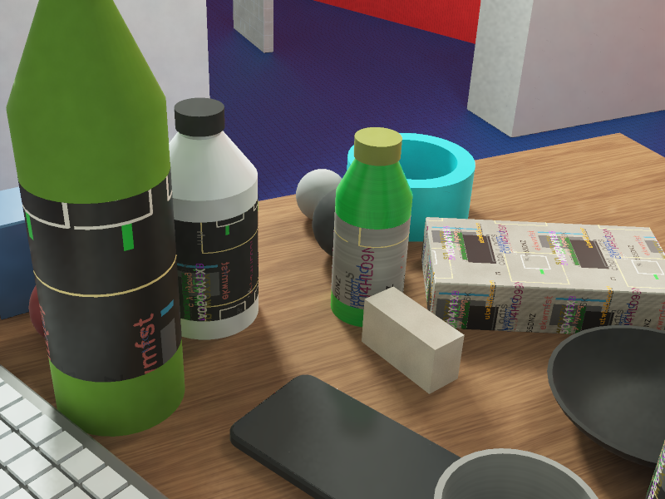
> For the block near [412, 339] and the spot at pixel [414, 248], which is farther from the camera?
The more distant is the spot at pixel [414, 248].
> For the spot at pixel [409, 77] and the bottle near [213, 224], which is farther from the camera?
The more distant is the spot at pixel [409, 77].
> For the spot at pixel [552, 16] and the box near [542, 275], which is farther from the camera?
The more distant is the spot at pixel [552, 16].
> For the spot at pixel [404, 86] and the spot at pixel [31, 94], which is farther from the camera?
The more distant is the spot at pixel [404, 86].
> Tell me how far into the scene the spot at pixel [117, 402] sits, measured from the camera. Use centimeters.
It's about 47.2 cm away.
